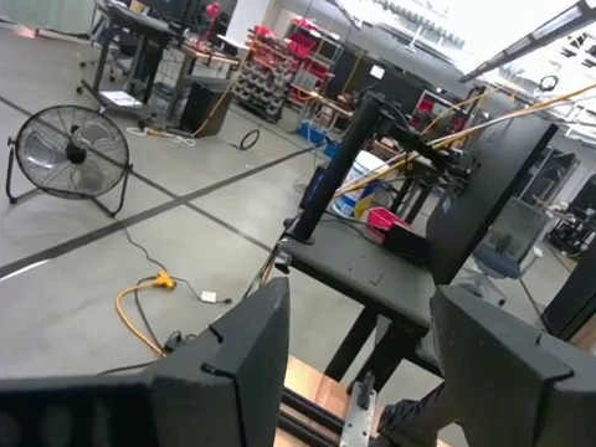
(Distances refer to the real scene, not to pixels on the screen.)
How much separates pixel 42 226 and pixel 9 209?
0.212 meters

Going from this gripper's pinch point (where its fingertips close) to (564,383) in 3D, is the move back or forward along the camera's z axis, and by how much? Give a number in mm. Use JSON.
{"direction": "back", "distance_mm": 53}

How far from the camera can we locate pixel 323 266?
3.235 ft

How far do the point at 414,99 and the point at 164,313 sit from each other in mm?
4122

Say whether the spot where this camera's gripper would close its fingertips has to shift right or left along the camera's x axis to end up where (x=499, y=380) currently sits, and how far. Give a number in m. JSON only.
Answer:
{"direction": "right", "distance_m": 0.018}

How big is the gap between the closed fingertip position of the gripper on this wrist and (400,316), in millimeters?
904

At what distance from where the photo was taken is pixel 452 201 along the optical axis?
3.735 ft

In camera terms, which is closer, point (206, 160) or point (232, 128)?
point (206, 160)

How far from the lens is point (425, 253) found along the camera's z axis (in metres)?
1.207

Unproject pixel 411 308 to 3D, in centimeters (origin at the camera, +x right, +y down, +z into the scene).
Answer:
(28.0, 20.9, 96.8)

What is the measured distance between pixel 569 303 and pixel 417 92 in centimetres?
296.5

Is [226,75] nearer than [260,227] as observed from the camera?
No

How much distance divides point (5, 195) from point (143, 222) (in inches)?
29.16

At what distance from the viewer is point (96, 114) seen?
2470 mm

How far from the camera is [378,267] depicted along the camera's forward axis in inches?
43.28

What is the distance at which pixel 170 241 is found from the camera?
2.670 meters

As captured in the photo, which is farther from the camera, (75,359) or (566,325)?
(566,325)

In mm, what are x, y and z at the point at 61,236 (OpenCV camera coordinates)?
(-1288, 72, 2289)

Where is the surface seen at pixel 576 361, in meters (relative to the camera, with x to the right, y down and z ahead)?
(0.045, 0.022, 0.061)

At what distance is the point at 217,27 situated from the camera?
16.073ft

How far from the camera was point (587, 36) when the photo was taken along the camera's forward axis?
3684mm

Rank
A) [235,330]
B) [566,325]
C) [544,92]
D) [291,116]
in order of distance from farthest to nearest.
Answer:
[291,116], [544,92], [566,325], [235,330]

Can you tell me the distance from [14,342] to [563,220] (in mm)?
5424

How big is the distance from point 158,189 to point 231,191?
2.274 ft

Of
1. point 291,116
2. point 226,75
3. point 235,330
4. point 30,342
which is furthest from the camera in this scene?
point 291,116

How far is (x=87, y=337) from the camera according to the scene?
70.07 inches

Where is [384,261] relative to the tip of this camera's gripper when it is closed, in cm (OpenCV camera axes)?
(23.4, 9.0, 104.7)
